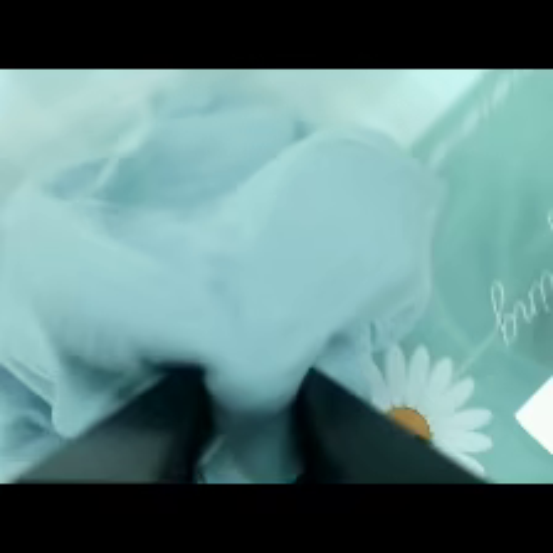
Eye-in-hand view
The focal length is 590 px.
From where the picture was taken, the spot at pixel (x=455, y=398) is about 39.3 centimeters away.
The distance between the lens and the spot at pixel (x=529, y=443) is 39.5 centimeters.
A string stretched from the spot at pixel (x=502, y=119) to the spot at pixel (x=529, y=443) would measure 21.9 centimeters.
The spot at pixel (x=494, y=465) lies at roughly 39.1 centimeters from the camera.
Relative to the camera, the spot at pixel (x=43, y=134) sits at a depth of 37.7 centimeters.
The distance from the camera to the spot at pixel (x=502, y=119) is 40.3 centimeters.
